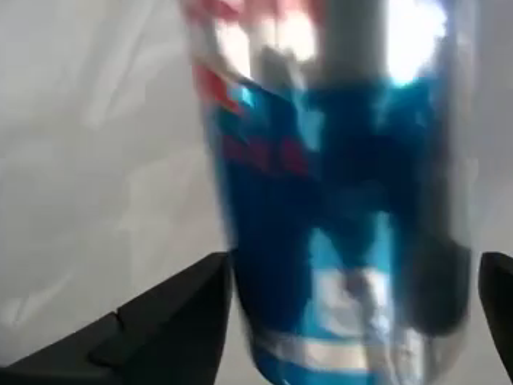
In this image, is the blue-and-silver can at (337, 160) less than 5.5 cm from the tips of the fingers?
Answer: yep
